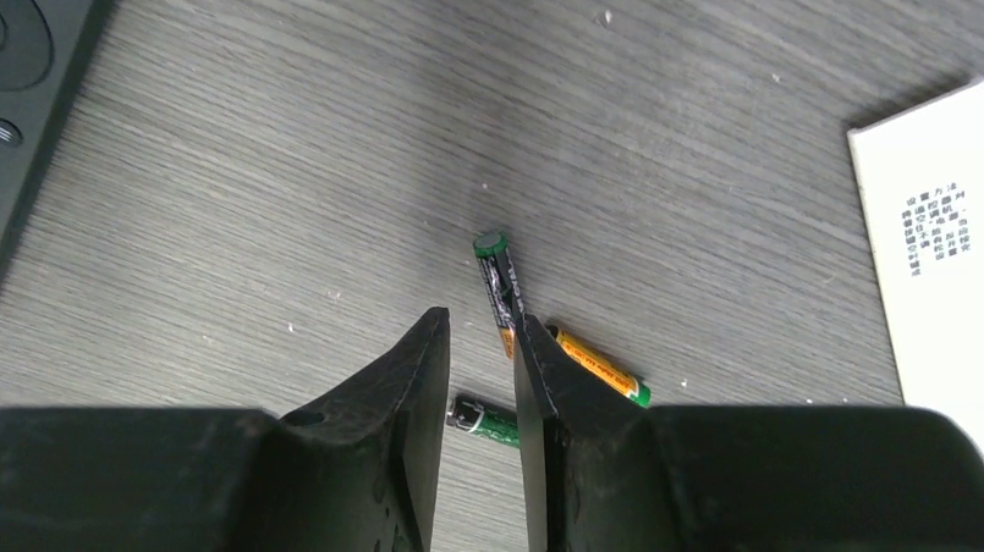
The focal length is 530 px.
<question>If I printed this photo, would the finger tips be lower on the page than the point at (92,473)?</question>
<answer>No.</answer>
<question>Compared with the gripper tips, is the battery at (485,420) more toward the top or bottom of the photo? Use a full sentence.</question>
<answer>The battery at (485,420) is nearer the bottom of the photo than the gripper tips.</answer>
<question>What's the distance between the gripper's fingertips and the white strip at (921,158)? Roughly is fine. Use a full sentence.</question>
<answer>The gap from the gripper tips to the white strip at (921,158) is around 0.12 meters.</answer>
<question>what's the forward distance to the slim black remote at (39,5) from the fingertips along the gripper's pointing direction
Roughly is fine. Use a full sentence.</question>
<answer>Along where the gripper points, the separation between its tips and the slim black remote at (39,5) is 0.04 meters.</answer>
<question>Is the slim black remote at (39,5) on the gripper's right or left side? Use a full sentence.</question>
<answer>Compared with the jaws, the slim black remote at (39,5) is off to the left.</answer>
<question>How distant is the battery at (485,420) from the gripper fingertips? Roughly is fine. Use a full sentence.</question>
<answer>From the fingertips, the distance to the battery at (485,420) comes to 0.06 meters.</answer>
